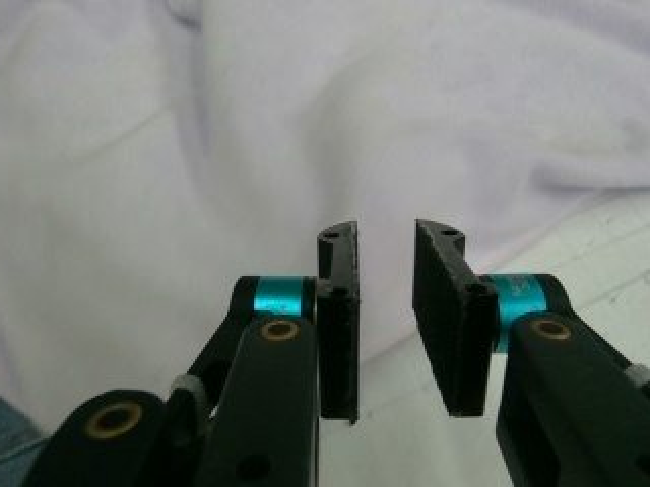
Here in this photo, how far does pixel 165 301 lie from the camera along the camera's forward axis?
0.607ft

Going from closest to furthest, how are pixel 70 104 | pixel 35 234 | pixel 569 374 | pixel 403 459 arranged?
pixel 569 374 → pixel 403 459 → pixel 35 234 → pixel 70 104

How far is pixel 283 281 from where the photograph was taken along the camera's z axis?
8.7 cm

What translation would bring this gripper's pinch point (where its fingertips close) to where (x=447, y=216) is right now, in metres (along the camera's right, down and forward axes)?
(0.044, -0.019, 0.090)

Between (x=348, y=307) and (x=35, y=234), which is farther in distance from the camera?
(x=35, y=234)

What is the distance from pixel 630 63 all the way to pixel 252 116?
23.9 centimetres

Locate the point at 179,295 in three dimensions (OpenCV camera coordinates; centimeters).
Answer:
(-6.0, 2.2, 18.6)

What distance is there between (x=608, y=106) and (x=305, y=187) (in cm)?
18.6

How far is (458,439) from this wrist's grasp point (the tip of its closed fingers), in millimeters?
84

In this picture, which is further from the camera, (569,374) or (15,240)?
(15,240)

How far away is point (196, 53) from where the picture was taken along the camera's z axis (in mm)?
248

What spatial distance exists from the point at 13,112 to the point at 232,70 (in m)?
0.110

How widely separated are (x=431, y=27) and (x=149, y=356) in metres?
0.246

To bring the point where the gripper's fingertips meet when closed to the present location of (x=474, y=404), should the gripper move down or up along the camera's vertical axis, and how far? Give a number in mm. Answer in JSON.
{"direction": "down", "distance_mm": 23}

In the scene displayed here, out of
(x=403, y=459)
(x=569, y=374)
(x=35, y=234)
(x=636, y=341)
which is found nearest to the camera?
(x=569, y=374)

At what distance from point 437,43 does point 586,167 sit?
0.114m

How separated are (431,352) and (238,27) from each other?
23.4 cm

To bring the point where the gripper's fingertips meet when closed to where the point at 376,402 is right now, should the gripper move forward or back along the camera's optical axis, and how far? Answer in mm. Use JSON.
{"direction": "forward", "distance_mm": 48}

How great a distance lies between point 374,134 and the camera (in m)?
0.225

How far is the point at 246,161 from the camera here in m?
0.212

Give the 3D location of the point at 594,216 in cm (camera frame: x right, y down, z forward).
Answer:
(13.1, -1.3, 20.9)

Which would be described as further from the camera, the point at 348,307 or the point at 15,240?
the point at 15,240

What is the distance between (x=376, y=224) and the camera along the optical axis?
19.8 centimetres

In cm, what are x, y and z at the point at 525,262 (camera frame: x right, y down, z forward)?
(8.9, 0.9, 19.3)

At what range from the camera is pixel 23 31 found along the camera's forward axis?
248 mm

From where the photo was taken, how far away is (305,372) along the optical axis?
61 millimetres

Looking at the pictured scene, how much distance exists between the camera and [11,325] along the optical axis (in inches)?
7.53
